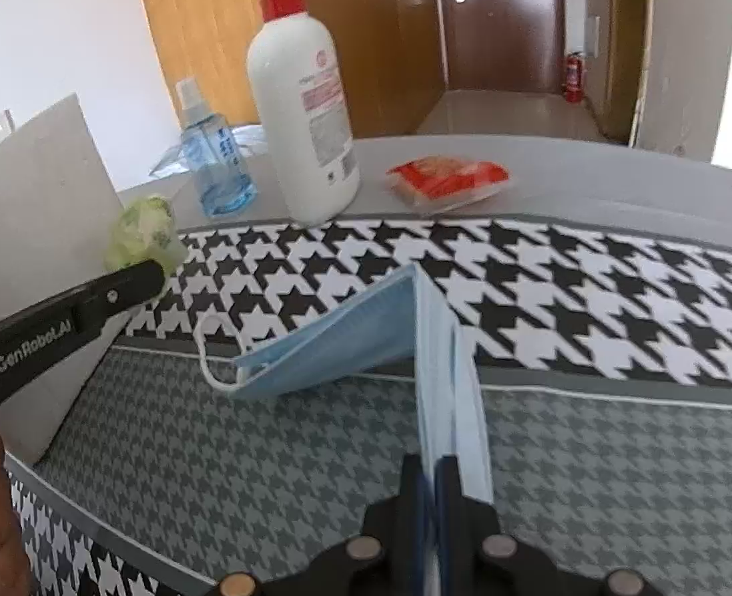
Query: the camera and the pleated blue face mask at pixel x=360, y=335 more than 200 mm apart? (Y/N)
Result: N
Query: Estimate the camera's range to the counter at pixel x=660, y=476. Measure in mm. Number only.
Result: 110
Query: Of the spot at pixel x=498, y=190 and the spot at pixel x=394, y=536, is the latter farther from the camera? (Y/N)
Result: N
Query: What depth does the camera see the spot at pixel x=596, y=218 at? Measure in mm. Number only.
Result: 235
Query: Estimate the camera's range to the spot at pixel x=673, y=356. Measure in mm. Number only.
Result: 147
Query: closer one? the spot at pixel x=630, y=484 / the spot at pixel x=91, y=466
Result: spot at pixel x=630, y=484
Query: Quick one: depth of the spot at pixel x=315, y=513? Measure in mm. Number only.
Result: 134
